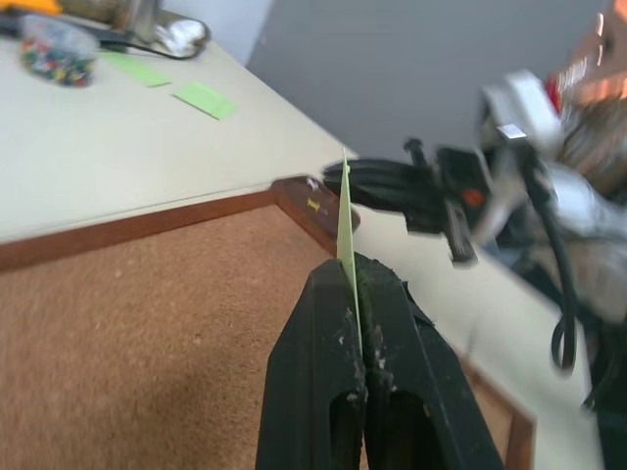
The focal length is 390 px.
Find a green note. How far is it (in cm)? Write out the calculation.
Location: (197, 95)
Edges: (184, 88), (231, 112)
Span in pixels = √((231 − 184)² + (112 − 88)²) = 53 px
Real span ≈ 6.8 cm
Depth = focal length × real span / span in pixels = 390 × 6.8 / 53 = 50.0 cm
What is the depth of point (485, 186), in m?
0.237
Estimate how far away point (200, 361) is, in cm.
19.6
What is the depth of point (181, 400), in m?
0.176
